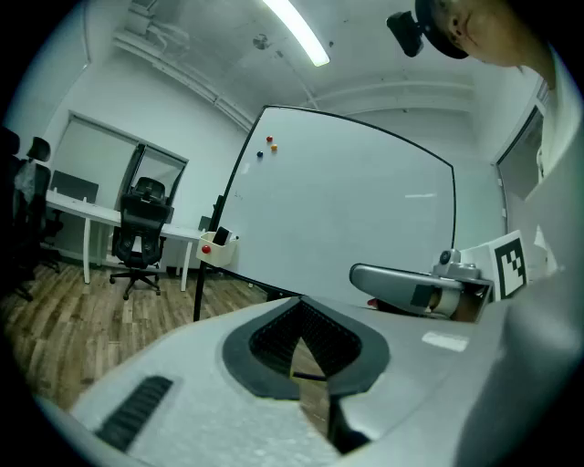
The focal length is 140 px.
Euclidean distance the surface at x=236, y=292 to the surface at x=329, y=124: 238.9cm.
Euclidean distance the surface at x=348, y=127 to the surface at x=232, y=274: 88.9cm.
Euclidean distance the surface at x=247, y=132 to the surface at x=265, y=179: 257.8cm.
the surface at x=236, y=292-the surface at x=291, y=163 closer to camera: The surface at x=291, y=163.
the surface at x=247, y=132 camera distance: 229.8cm.
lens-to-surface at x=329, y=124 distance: 57.0cm.
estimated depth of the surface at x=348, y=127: 56.3cm.
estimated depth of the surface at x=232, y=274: 55.8cm.
